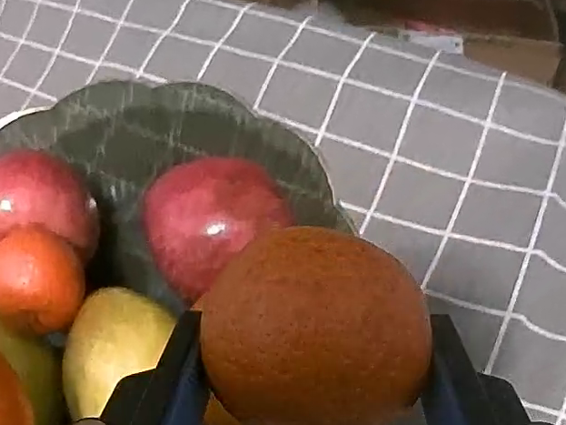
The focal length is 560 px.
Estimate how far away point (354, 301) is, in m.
0.095
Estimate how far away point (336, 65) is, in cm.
30.6
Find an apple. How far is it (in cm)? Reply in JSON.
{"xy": [203, 210], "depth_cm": 20.9}
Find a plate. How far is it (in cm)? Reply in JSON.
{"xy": [118, 132], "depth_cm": 29.1}
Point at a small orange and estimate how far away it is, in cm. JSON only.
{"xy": [32, 272], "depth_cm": 20.0}
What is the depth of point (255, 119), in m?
0.253
